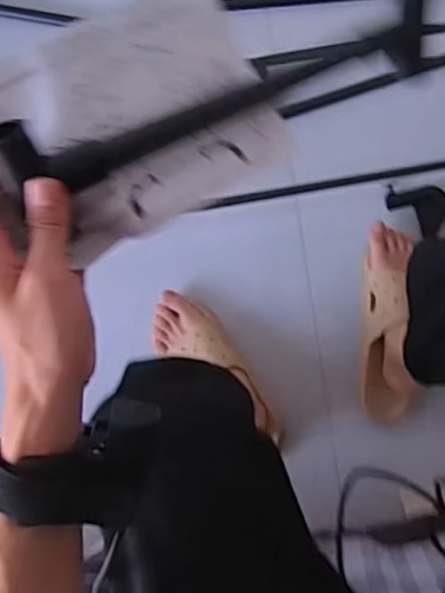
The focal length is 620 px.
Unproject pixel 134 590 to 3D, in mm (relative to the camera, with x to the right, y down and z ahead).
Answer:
(-57, 194, 449)

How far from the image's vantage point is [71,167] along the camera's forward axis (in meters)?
0.370

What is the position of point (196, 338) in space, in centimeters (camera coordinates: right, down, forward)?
(-3.9, 6.1, 97.5)

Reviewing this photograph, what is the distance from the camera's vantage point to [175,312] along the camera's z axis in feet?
3.312

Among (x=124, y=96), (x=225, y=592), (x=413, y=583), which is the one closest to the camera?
(x=124, y=96)

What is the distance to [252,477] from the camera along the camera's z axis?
462 mm

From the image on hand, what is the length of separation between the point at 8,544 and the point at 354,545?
1.151 feet

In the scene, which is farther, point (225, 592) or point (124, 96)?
point (225, 592)

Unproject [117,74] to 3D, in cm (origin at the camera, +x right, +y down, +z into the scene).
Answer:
(-6.7, -14.2, 39.0)

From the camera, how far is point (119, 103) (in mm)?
388

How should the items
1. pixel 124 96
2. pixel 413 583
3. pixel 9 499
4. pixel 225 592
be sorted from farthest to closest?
pixel 413 583
pixel 225 592
pixel 124 96
pixel 9 499

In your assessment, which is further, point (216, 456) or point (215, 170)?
point (216, 456)

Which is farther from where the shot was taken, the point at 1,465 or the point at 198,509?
the point at 198,509

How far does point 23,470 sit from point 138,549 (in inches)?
5.11

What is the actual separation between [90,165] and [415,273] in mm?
540

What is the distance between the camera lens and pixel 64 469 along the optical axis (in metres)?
0.363

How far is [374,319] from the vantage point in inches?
36.65

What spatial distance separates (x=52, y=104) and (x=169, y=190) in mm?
88

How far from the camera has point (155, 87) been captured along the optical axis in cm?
39.5

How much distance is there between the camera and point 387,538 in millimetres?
617

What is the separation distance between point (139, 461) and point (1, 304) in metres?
0.123

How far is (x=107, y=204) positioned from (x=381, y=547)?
1.396 feet

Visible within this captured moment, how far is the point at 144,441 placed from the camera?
0.389 m
